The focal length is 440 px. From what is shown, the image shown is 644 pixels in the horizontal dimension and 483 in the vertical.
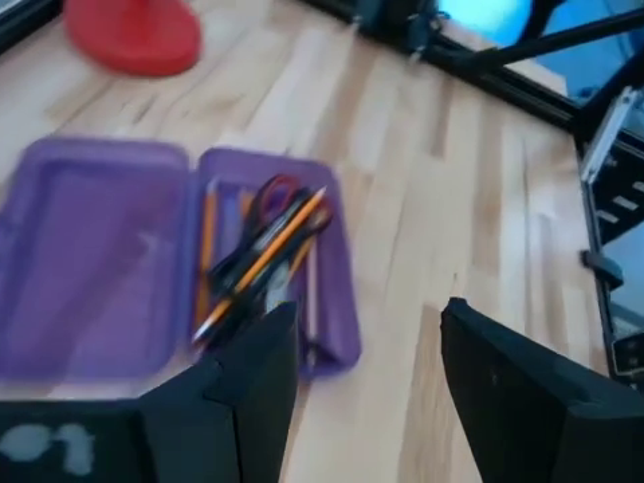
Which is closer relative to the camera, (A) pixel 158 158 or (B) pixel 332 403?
(B) pixel 332 403

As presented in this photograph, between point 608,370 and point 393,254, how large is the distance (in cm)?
27.5

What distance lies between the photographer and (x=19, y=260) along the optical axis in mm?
341

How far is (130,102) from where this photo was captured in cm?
46.6

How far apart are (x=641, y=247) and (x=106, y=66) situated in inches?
101.95

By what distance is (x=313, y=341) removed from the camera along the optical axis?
37.1 centimetres

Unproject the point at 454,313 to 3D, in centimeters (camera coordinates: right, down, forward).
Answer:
(3.0, 1.7, 9.9)

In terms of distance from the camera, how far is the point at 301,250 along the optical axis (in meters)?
0.41

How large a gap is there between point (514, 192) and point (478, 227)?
110mm

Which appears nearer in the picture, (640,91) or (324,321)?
(324,321)

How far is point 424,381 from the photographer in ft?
1.29

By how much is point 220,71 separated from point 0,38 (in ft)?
0.72

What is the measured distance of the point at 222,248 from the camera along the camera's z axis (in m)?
0.40

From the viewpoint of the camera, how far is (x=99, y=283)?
0.35m

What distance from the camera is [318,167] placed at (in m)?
0.45

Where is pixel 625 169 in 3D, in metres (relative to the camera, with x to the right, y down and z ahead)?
(0.542, -0.128, 0.754)

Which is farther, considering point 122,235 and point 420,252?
point 420,252
